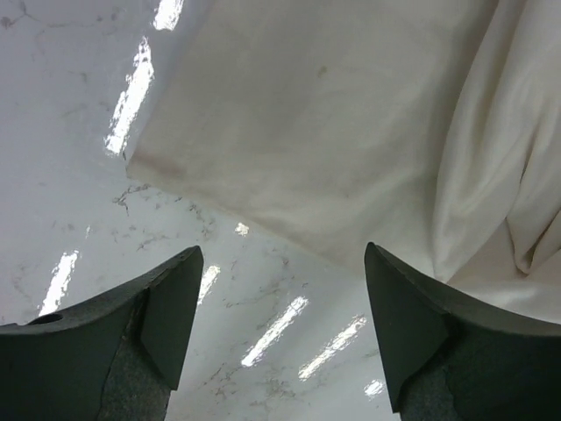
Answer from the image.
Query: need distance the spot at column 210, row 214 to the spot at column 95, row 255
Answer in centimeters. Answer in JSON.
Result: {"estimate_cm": 6.7}
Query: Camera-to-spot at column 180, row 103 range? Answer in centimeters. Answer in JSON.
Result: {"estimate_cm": 14.7}
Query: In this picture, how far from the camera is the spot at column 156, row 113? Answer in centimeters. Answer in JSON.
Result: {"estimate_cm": 14.7}
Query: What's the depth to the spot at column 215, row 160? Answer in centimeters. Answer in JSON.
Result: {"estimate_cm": 16.3}
